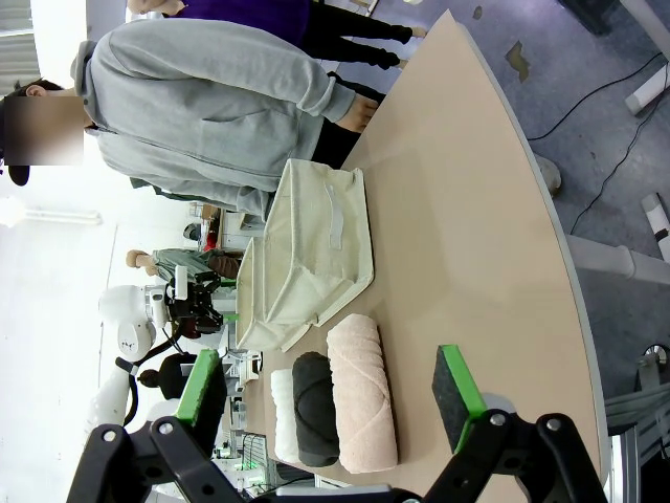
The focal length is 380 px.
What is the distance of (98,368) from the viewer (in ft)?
12.042

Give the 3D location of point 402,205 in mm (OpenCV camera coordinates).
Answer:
(93, -74, 523)

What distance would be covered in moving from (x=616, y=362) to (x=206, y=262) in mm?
2518

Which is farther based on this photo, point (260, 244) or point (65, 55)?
point (65, 55)

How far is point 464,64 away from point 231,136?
19.15 inches

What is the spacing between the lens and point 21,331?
3.402 metres

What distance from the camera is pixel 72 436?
314.3 centimetres

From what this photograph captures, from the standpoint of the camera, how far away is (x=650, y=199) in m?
0.815

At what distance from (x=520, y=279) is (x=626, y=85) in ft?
3.634

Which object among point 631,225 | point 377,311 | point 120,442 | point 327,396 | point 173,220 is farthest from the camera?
point 173,220

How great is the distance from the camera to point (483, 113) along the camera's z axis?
37.1 centimetres

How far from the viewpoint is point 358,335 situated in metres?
0.515

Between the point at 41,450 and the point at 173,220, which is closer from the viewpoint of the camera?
the point at 41,450

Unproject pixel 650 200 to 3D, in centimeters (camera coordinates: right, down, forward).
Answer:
(90.7, -16.7, 81.5)

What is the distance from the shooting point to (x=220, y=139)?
717 millimetres

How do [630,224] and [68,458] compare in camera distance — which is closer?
[630,224]

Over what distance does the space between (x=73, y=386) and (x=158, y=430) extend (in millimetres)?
4672

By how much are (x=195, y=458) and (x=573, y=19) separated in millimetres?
1639

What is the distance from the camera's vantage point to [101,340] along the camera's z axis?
12.632 feet

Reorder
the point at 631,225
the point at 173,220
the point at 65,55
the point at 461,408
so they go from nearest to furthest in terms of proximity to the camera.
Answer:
the point at 461,408
the point at 631,225
the point at 65,55
the point at 173,220

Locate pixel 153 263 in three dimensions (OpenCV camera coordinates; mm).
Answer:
(-1338, 35, 2565)

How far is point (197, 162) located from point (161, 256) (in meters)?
2.060

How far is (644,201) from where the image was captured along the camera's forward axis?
2.740ft
